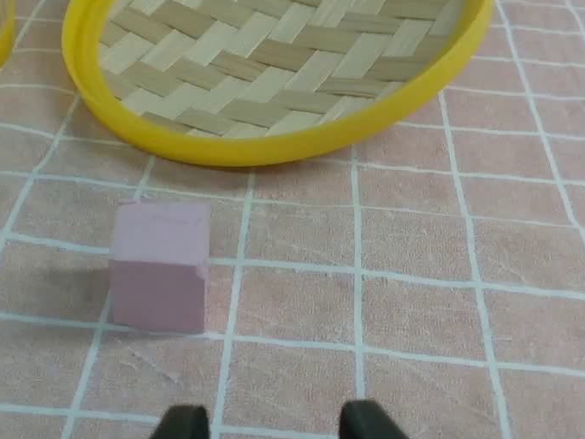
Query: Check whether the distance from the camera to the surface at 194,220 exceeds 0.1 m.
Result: Yes.
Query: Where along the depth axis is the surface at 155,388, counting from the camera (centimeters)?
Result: 26 cm.
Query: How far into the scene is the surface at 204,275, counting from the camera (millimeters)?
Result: 266 mm.
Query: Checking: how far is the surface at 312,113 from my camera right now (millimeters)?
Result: 372 mm.
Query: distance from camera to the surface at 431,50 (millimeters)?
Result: 375 mm.
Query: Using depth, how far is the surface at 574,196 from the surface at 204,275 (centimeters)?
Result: 19 cm.
